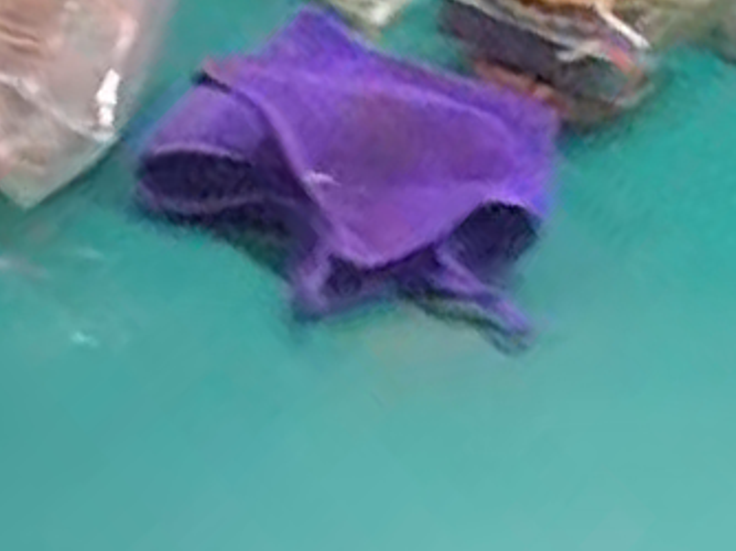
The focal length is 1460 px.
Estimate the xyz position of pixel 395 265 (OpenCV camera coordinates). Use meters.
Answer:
(0.010, -0.003, 0.516)

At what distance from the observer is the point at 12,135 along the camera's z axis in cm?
55.3

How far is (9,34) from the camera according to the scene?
58.5 centimetres

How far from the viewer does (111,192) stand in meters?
0.539

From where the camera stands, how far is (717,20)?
659 mm

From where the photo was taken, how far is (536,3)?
0.587 m

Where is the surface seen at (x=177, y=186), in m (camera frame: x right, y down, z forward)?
(-0.069, -0.032, 0.535)

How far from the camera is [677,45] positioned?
0.638m

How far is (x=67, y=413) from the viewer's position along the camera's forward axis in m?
0.578

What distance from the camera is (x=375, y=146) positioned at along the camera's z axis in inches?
20.41

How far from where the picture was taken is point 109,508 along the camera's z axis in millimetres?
617

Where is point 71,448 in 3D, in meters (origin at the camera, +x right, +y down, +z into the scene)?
(-0.121, 0.071, 0.595)
